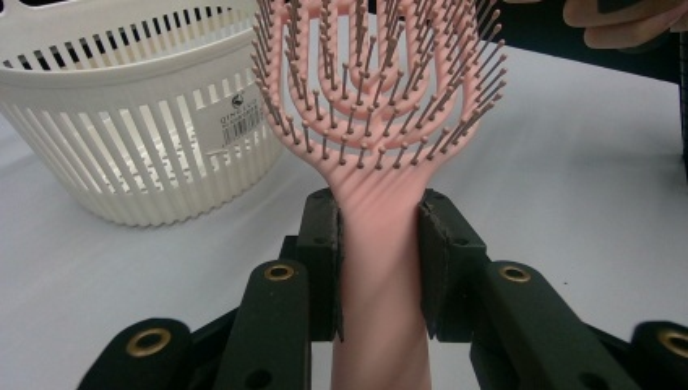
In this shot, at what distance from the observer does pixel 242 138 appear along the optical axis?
0.206 metres

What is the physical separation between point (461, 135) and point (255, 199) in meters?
0.171

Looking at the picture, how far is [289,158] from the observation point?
0.268 meters

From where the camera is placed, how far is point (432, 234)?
0.083 meters

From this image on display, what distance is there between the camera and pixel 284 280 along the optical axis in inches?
2.72

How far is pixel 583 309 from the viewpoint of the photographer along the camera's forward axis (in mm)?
189

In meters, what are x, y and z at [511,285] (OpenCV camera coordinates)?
(0.032, 0.017, 0.067)

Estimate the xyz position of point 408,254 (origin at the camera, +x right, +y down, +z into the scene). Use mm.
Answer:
(16, 15, 91)

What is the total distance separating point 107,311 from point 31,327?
3.3 cm

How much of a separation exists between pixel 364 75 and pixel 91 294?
184 millimetres

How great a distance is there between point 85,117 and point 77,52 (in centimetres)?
7.9

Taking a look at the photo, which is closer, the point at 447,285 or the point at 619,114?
the point at 447,285

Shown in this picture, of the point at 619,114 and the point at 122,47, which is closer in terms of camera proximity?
the point at 122,47

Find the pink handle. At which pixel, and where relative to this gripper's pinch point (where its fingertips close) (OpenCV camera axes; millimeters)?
[378, 268], offset (-1, 11, -24)

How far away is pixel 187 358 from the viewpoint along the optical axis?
0.059m

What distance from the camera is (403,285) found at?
89 millimetres

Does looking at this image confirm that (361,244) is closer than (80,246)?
Yes

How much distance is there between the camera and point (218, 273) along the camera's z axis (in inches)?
7.65
